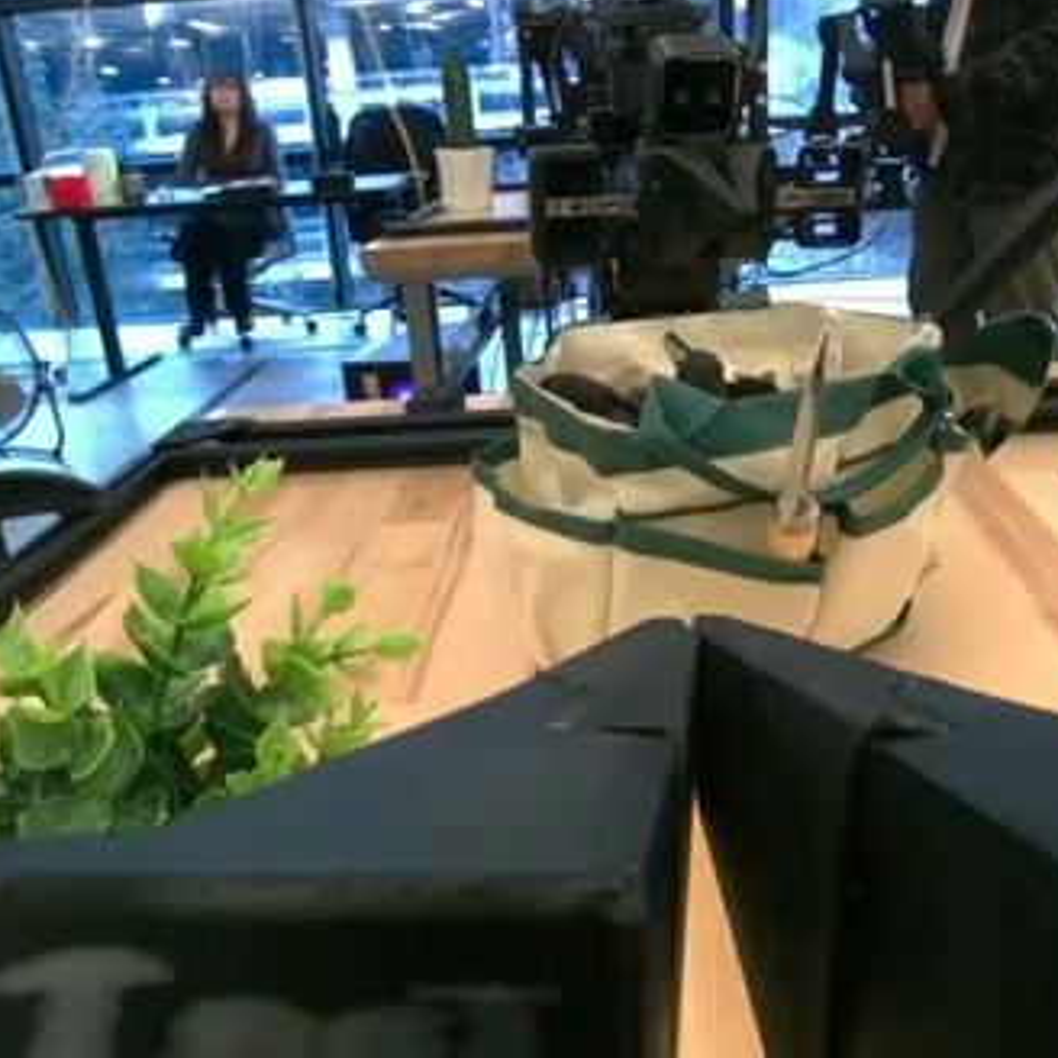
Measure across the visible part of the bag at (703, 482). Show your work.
Physical size ≈ 20.0 cm
Edges: (479, 494), (956, 470)
Size in the image = √((956 - 479)² + (494 - 470)²) = 478 px
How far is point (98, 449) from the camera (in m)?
3.551
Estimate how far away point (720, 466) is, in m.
0.372
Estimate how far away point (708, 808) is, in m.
0.090
